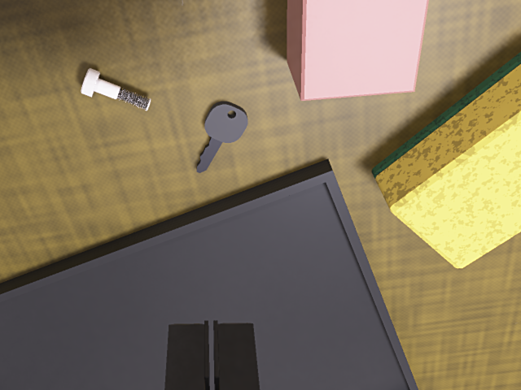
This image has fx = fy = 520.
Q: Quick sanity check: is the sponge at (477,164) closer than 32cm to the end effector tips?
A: yes
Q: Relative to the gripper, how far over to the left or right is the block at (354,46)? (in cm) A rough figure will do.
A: 5cm to the right
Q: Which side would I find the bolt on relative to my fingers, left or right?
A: left
